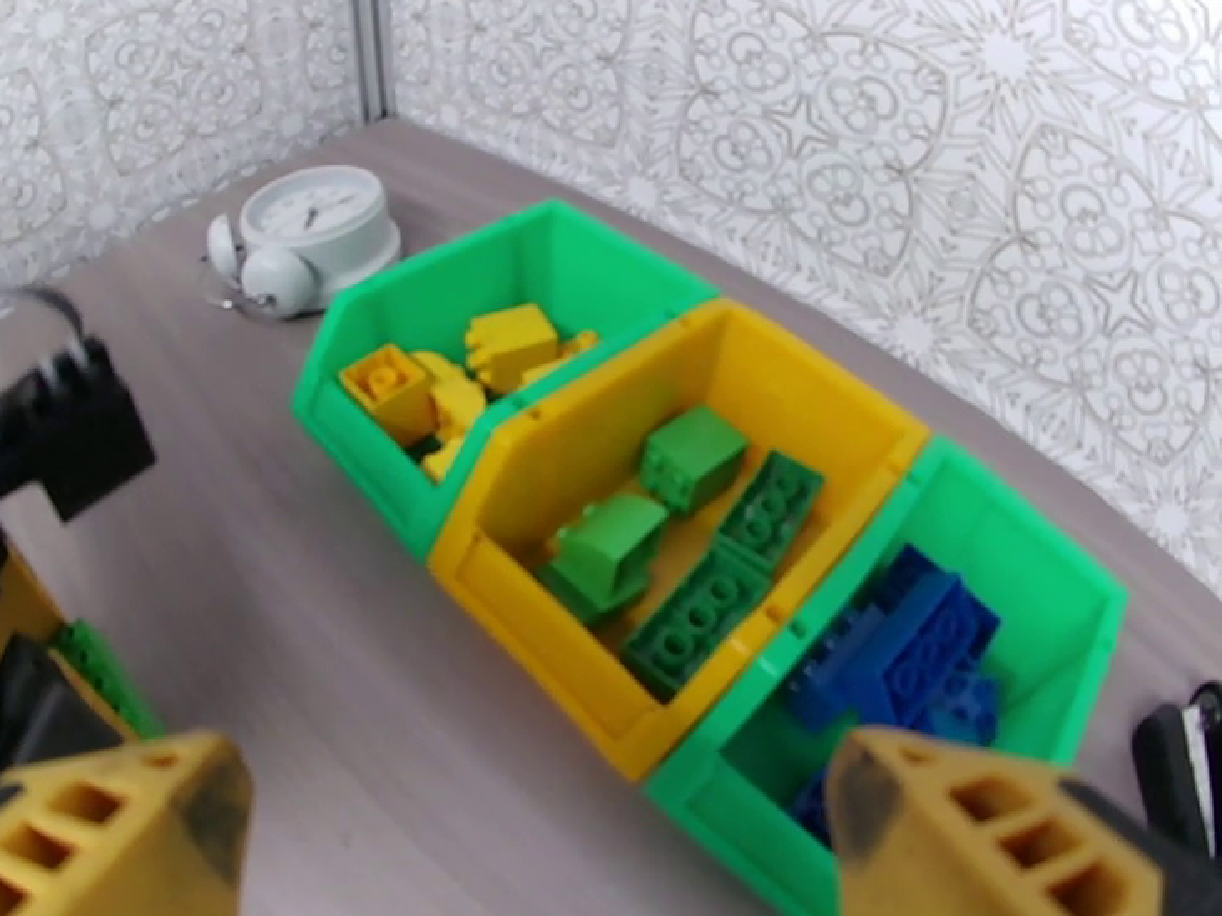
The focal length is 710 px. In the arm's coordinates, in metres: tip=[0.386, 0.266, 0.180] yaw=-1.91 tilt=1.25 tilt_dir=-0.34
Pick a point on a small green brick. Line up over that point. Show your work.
Small green brick: pixel (694, 453)
Spot straight below the gripper: (556, 901)
Offset right in the picture ≈ 0.063 m
Offset up in the picture ≈ 0.185 m
Picture right, in the arm's axes = (cos(yaw), sin(yaw)) = (cos(-1.91), sin(-1.91)) = (-0.333, -0.943)
Picture up, in the arm's axes = (-sin(yaw), cos(yaw)) = (0.943, -0.333)
Move = offset right × picture right + offset up × picture up = 0.063 × (-0.333, -0.943) + 0.185 × (0.943, -0.333) = (0.153, -0.121) m
New position = tip + move = (0.386, 0.266) + (0.153, -0.121) = (0.539, 0.145) m
Length of the move = √(0.153² + (-0.121)²) = 0.195 m
Lined up before moving (within 0.02 m)? 0.195 ≥ 0.02, so no
